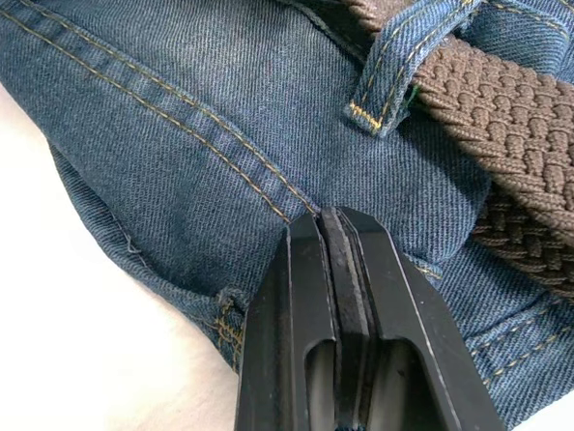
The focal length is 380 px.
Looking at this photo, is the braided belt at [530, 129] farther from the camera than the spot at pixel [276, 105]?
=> no
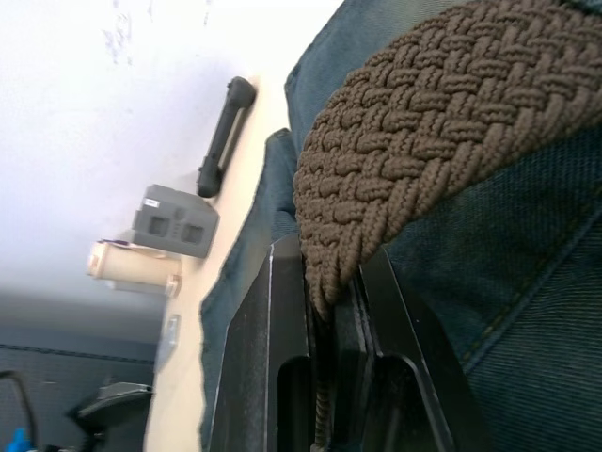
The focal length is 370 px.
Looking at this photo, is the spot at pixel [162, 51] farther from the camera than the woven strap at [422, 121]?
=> yes
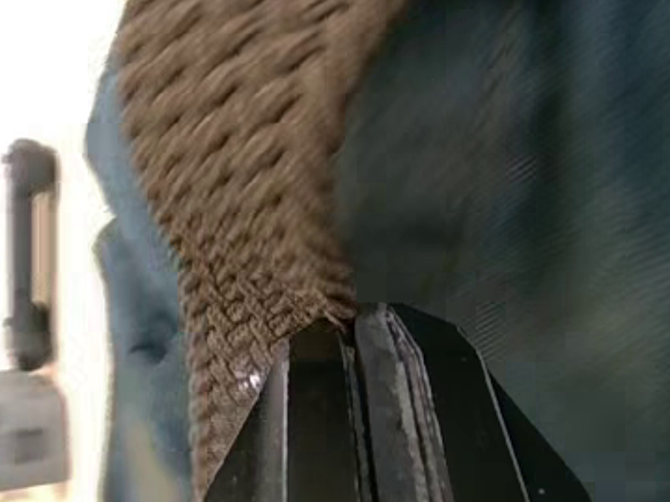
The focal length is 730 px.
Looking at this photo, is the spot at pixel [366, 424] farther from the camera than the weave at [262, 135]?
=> no
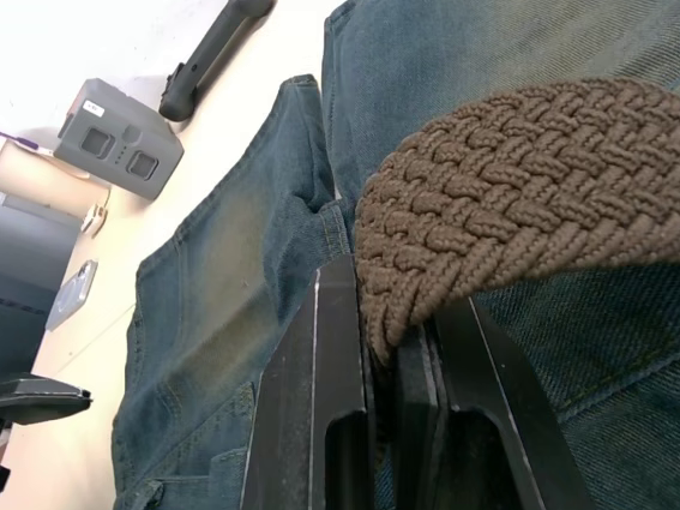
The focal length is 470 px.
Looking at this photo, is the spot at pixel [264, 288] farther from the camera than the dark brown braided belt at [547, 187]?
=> yes
